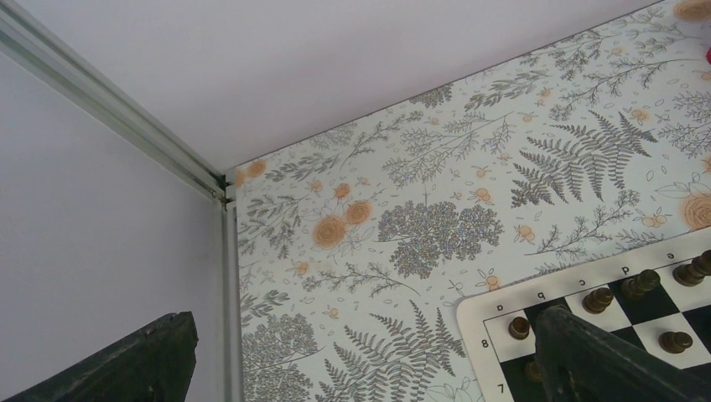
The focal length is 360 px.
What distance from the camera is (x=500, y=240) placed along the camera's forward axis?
361 mm

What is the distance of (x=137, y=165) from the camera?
42.5 centimetres

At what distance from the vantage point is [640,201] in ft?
1.110

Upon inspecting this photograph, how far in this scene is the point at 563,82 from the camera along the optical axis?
42.4 centimetres

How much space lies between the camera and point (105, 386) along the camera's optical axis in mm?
64

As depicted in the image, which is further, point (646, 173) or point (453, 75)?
point (453, 75)

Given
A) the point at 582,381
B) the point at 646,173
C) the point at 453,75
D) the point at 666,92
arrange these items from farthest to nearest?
1. the point at 453,75
2. the point at 666,92
3. the point at 646,173
4. the point at 582,381

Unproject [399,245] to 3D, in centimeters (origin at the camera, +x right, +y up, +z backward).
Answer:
(4.6, -4.9, -39.2)

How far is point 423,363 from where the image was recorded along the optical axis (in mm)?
331

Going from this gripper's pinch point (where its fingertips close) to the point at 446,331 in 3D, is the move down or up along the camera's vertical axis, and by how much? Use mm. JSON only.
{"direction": "down", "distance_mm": 88}

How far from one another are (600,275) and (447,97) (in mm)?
266

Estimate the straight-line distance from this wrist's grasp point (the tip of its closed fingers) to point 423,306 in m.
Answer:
0.276

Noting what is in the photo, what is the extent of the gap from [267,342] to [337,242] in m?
0.132

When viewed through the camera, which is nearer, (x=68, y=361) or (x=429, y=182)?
(x=68, y=361)

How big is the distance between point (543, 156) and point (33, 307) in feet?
1.568

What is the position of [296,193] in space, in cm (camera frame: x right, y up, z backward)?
(-7.8, 0.8, -46.7)

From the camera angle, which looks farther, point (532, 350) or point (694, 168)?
point (694, 168)

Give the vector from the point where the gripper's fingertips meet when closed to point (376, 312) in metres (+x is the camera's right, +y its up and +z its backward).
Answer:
(0.018, -0.080, -0.271)

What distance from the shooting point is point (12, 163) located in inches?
11.45

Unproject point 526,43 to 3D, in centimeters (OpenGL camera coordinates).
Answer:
(22.0, 20.3, -46.6)

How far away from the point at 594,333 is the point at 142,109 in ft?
1.603

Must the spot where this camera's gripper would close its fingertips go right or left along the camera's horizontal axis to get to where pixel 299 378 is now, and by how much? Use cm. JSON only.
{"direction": "left", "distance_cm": 5.9}

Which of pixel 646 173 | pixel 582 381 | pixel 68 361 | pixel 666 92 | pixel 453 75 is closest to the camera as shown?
pixel 582 381

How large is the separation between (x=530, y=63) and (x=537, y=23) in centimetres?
4.7

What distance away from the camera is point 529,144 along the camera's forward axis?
40.1 cm

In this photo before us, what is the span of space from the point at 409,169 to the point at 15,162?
0.369 metres

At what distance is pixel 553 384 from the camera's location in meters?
0.085
